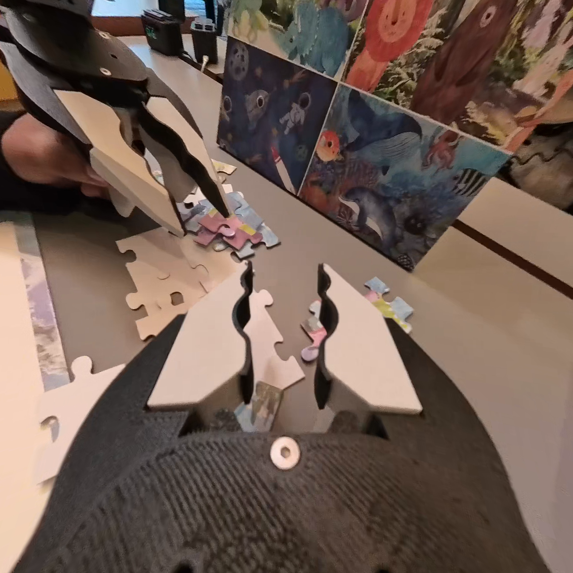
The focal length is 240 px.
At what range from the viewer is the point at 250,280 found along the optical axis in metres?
0.127

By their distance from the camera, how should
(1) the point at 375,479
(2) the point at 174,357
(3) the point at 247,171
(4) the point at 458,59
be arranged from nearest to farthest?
(1) the point at 375,479, (2) the point at 174,357, (4) the point at 458,59, (3) the point at 247,171

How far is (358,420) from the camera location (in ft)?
0.214

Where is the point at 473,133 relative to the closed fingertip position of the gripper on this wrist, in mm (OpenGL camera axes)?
(136, 97, -22)

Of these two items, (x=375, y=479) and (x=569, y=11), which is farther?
(x=569, y=11)

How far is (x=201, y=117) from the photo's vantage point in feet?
1.237

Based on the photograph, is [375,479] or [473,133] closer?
[375,479]

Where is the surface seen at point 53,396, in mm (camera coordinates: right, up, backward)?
(-141, -66, -146)

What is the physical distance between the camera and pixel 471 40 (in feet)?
0.523

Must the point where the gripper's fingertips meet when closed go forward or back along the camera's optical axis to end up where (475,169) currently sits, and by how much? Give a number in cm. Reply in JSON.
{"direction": "forward", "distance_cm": 2.8}

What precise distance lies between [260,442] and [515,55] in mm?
252

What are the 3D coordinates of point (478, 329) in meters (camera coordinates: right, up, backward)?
(0.168, -0.038, -0.210)

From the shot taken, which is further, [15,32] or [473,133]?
[473,133]

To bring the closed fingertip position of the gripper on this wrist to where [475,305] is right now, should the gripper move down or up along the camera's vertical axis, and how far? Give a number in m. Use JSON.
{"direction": "down", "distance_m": 0.032}

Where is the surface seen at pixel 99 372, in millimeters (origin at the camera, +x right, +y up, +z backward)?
(-124, -57, -159)

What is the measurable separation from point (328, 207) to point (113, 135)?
194mm

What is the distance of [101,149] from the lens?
0.136 metres

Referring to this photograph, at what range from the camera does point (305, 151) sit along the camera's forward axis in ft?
0.850

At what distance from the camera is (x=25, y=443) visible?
0.133 m

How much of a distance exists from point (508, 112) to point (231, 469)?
9.75 inches

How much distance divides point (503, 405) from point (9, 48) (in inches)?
14.96

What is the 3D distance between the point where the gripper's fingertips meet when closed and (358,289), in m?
0.096

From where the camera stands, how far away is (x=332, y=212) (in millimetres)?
265

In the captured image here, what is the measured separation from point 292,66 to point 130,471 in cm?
31.6

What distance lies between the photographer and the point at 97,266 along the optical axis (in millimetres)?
203

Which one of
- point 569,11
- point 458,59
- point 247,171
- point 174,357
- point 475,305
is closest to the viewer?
point 174,357
